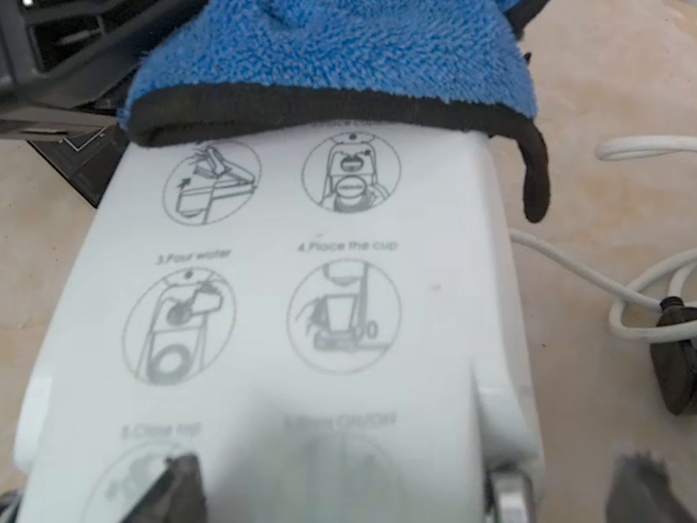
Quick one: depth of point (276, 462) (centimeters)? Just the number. 11.1
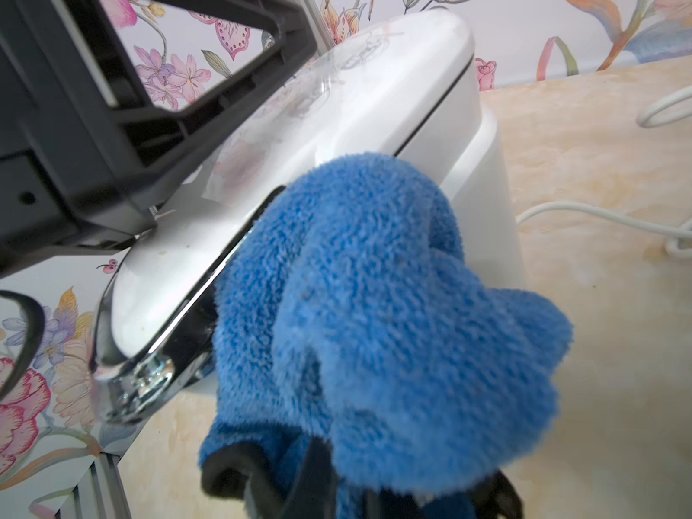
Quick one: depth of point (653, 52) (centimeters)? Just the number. 34.5
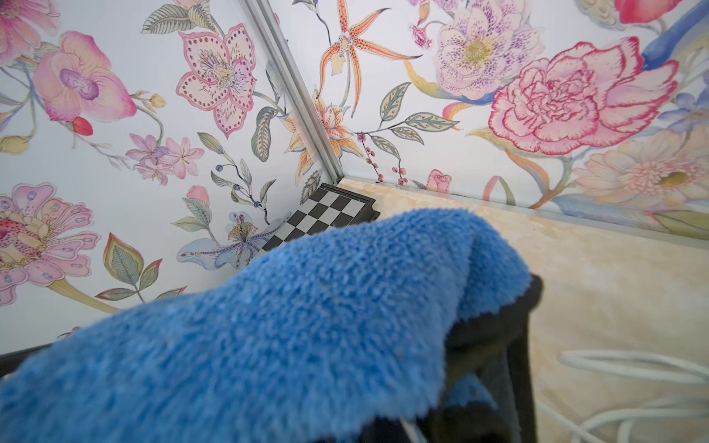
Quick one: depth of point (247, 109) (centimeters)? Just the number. 47.3
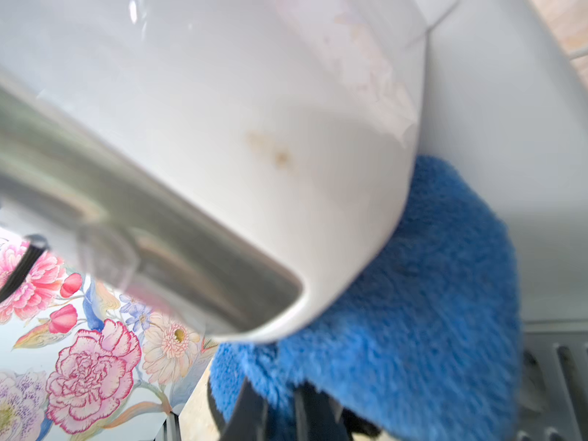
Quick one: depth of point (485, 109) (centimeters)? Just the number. 8.6
